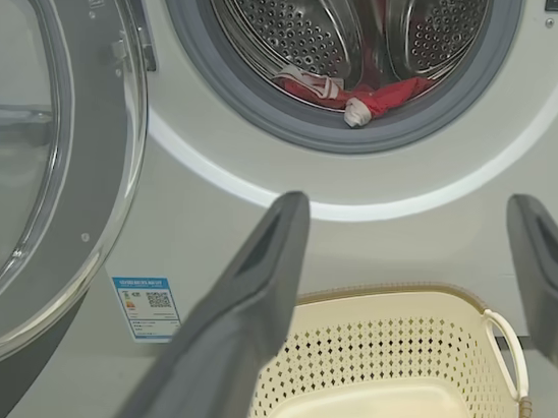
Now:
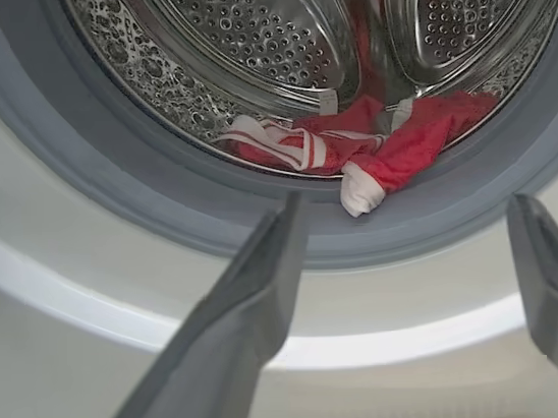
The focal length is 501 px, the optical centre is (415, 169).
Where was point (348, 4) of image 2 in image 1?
[360, 19]
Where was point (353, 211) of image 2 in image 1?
[351, 123]
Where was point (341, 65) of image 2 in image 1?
[349, 62]
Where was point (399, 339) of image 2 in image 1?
[369, 208]
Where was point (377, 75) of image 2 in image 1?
[374, 72]
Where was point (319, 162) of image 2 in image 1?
[333, 95]
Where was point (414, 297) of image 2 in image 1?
[382, 180]
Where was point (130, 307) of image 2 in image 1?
[211, 162]
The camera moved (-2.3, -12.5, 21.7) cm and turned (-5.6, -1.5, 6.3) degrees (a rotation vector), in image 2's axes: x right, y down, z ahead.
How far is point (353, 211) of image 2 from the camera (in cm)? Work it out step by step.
Same point in image 1: (351, 123)
Lens distortion: small
Without the rotation = (351, 123) rotated by (5.6, 1.5, -6.3) degrees = (356, 80)
Shift in y = 80 − 211 = -131 px
Pixels from centre = 80 − 169 = -89 px
Depth = (focal length × move down − pixels from centre × move ahead) / shift = (501 × (-12.5) − (-89) × 21.7) / (-131) = (-6262.5 − (-1931.3)) / (-131) = -4331.2 / (-131) = 33.1 cm
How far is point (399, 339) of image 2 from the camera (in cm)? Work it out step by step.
Same point in image 1: (369, 208)
Lens distortion: small
Without the rotation = (369, 208) rotated by (5.6, 1.5, -6.3) degrees = (384, 163)
Shift in y = 163 − 339 = -176 px
Pixels from centre = 163 − 169 = -6 px
Depth = (focal length × move down − pixels from centre × move ahead) / shift = (501 × (-12.5) − (-6) × 21.7) / (-176) = (-6262.5 − (-130.2)) / (-176) = -6132.3 / (-176) = 34.8 cm
